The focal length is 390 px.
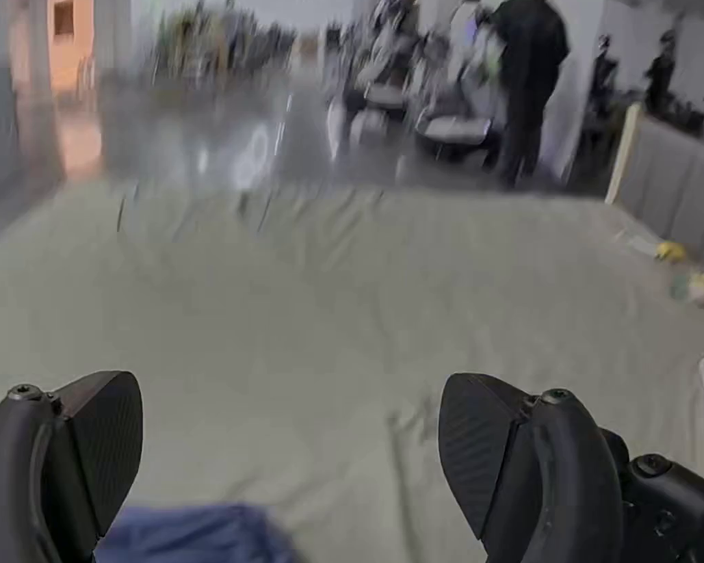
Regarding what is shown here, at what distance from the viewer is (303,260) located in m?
0.837

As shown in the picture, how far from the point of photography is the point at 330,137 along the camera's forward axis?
3.527 metres

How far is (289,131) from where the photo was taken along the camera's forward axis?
11.846 ft

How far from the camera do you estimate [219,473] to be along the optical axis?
43.2 cm

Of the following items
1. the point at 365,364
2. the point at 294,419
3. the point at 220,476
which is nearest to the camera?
the point at 220,476

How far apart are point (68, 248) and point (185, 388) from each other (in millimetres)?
508

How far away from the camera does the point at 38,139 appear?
107.98 inches

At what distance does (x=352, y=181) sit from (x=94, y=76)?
550.9 centimetres

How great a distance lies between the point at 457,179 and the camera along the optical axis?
283.5 centimetres

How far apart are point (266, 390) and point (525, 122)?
2.871m

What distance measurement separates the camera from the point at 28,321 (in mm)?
542

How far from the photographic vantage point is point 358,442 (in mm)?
502

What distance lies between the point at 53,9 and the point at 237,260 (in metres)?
7.567

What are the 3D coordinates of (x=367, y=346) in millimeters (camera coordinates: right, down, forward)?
(27, 109, 652)

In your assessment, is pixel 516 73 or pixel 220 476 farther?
pixel 516 73

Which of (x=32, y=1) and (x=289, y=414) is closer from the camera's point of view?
(x=289, y=414)

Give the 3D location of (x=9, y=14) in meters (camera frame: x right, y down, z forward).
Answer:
(-5.776, -4.275, 3.656)

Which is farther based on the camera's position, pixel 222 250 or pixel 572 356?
pixel 222 250

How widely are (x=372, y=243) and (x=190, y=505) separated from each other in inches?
27.25

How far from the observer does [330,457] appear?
0.478 meters

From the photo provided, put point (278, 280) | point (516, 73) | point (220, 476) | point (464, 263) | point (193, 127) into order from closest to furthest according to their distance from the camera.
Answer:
point (220, 476), point (278, 280), point (464, 263), point (516, 73), point (193, 127)

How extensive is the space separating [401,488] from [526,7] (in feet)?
10.283

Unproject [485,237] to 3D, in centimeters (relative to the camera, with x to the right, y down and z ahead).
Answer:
(36.8, -11.0, 103.7)
